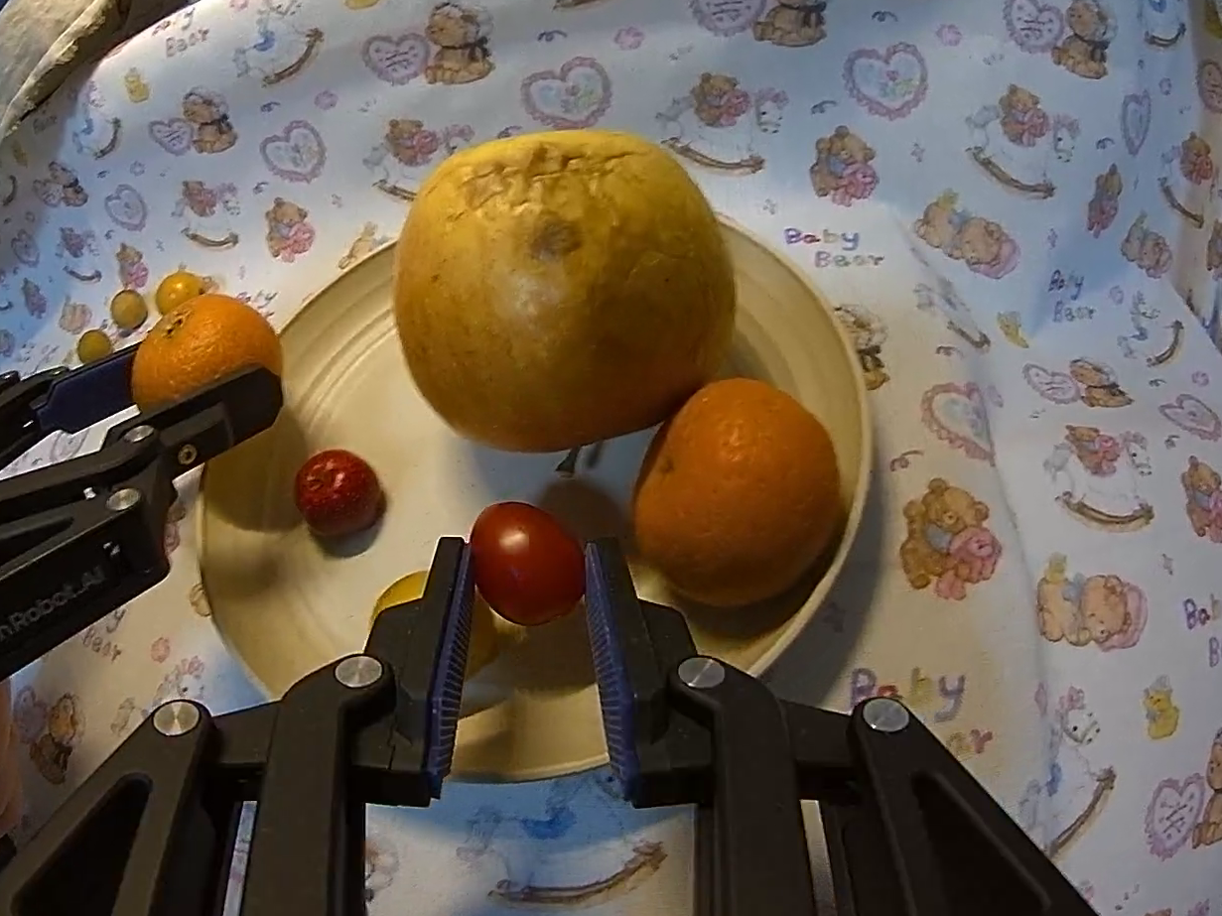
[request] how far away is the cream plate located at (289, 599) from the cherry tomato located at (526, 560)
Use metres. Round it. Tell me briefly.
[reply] Roughly 0.08 m.
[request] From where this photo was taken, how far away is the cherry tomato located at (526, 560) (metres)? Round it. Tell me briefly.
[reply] I'd say 0.12 m.
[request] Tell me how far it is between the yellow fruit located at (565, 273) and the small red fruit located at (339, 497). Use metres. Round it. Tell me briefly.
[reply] My estimate is 0.09 m.
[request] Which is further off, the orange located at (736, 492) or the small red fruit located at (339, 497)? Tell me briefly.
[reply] Looks like the small red fruit.
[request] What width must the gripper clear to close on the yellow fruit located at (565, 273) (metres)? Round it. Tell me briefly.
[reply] Something like 0.08 m.
